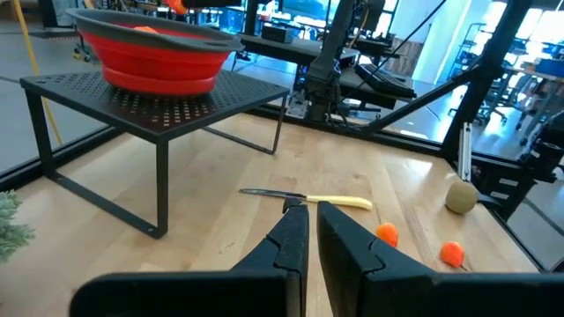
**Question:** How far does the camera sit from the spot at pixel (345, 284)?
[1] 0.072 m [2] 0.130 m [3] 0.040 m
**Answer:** 1

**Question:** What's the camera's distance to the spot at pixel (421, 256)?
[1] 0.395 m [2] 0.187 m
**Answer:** 1

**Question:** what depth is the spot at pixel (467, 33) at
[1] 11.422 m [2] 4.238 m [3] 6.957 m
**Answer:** 2

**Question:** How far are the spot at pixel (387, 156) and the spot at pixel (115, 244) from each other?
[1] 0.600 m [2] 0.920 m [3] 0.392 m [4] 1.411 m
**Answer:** 1

